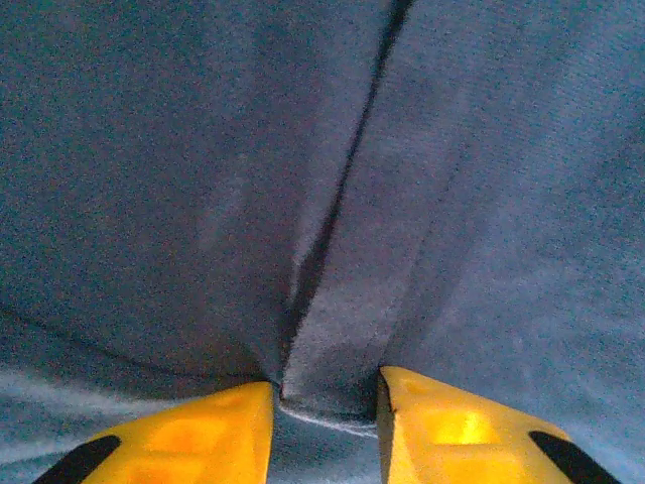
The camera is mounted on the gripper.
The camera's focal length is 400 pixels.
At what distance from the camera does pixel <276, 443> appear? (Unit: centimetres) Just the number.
10

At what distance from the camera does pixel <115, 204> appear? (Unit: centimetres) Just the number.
7

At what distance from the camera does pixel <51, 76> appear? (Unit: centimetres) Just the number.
6

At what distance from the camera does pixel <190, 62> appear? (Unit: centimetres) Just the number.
6

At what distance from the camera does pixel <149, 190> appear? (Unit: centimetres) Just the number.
7

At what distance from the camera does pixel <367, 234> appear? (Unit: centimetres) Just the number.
8

